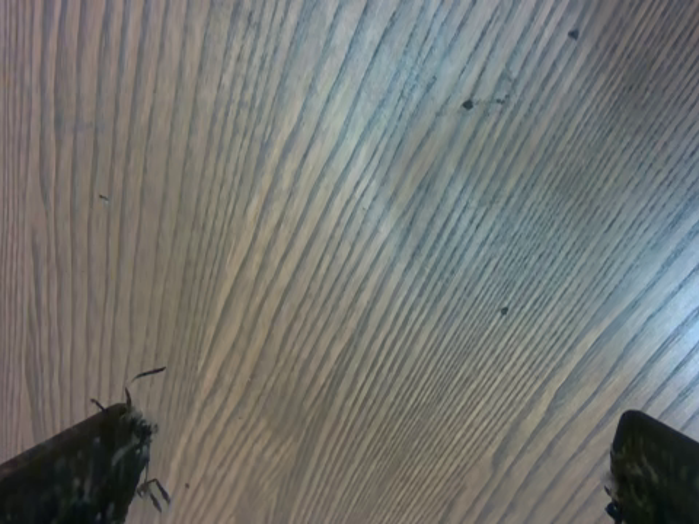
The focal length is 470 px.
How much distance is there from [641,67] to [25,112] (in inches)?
11.10

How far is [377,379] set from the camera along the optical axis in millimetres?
243

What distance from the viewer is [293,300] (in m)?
0.242

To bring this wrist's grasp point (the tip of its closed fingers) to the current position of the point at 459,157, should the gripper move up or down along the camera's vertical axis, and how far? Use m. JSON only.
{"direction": "up", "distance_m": 0.076}

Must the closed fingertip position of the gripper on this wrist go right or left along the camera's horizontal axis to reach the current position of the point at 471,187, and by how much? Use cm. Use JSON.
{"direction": "right", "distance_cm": 4.3}

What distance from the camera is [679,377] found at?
0.625ft

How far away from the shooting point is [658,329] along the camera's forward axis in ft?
0.609

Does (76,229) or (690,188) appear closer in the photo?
(690,188)

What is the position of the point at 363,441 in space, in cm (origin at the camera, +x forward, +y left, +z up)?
(26.4, -0.8, -10.0)

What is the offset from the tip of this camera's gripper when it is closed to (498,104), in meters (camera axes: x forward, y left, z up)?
(0.080, -0.049, 0.094)

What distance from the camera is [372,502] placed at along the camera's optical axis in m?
0.282

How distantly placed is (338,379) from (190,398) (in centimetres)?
10.4

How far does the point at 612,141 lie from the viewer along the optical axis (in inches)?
6.52

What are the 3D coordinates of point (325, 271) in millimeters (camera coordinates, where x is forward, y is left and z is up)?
(228, 11, -5)

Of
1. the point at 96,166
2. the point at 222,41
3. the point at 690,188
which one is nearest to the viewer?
the point at 690,188

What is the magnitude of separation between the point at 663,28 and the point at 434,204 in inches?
3.94

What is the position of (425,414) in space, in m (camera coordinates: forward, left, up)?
(0.243, -0.040, -0.079)

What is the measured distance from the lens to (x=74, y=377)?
0.326m

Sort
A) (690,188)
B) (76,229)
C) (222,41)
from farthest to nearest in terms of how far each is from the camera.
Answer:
(76,229)
(222,41)
(690,188)

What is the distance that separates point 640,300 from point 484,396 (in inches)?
3.33

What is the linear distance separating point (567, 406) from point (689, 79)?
145 mm

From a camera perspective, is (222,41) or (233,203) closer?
(222,41)

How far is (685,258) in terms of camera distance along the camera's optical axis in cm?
17.2

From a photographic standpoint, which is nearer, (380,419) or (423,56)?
(423,56)

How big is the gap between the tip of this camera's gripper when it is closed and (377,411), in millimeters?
164

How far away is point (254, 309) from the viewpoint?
9.94 inches

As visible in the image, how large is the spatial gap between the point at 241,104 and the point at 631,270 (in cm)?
17.8
